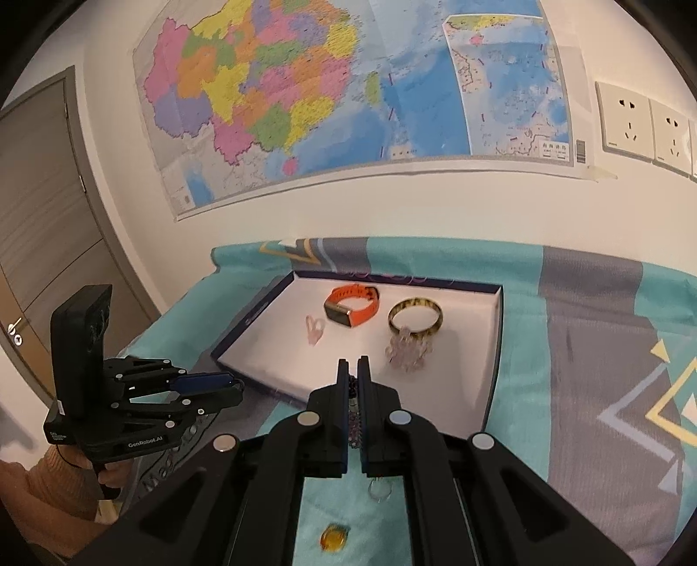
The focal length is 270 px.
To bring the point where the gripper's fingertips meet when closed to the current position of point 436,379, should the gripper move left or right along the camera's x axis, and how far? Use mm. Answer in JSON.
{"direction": "right", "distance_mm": 78}

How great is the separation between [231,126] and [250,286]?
0.312 meters

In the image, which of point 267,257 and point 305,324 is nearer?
point 305,324

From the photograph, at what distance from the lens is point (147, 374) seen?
17.9 cm

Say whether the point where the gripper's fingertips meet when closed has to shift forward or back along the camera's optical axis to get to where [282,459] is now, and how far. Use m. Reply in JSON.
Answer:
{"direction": "back", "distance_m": 0.071}

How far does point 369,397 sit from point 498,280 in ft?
1.002

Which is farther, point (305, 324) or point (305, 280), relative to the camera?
point (305, 280)

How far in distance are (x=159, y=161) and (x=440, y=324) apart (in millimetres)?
809

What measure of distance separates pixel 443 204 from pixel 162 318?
0.568 metres

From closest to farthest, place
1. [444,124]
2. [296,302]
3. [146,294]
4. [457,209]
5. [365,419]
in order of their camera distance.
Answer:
[365,419]
[444,124]
[457,209]
[296,302]
[146,294]

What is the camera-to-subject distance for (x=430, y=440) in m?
0.065

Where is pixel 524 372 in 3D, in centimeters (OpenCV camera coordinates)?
(16.1, 6.6, 20.3)

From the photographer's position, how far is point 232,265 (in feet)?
1.910

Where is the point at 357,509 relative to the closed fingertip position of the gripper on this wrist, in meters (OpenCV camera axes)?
(0.004, 0.117, 0.024)

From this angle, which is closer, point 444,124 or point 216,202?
point 444,124

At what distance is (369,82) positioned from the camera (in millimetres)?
254

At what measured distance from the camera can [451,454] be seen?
0.065m

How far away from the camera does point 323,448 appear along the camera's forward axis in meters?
0.069

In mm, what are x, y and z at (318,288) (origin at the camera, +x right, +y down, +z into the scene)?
(-46, -18, 387)

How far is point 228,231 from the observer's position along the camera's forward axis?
571mm

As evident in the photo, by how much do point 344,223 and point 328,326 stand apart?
18.1cm

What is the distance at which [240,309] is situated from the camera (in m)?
0.412

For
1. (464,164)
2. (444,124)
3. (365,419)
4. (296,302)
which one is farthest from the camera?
(296,302)

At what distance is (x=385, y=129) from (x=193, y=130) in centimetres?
43.7

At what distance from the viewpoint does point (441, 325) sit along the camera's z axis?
279mm

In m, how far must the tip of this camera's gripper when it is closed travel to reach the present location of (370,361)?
0.141

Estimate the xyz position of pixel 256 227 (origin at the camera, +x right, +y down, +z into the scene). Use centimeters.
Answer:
(-19.6, -15.3, 51.7)
